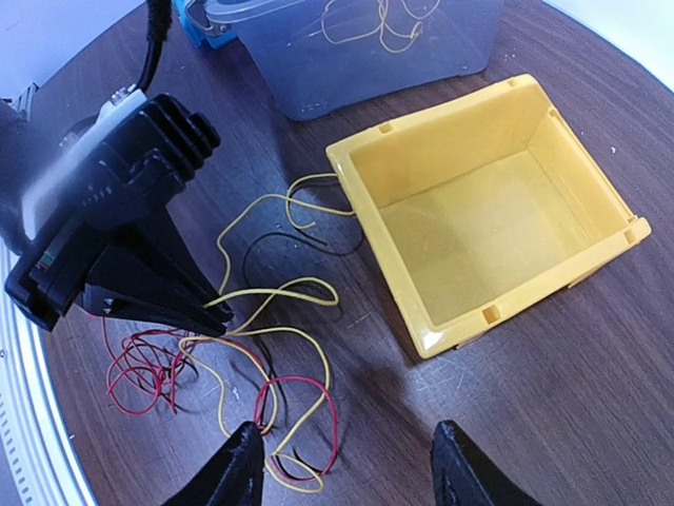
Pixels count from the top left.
Along the tool's pointing axis, how far past the tip is the yellow bin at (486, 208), in inches?
Answer: About 6.7 inches.
Quick one: is the yellow bin leftward of the tool tip? Write 1 for yes and 0 for no.
Answer: 0
Should the gripper go up or down in the onboard camera view so it's aimed squarely at the yellow bin?
Answer: Up.
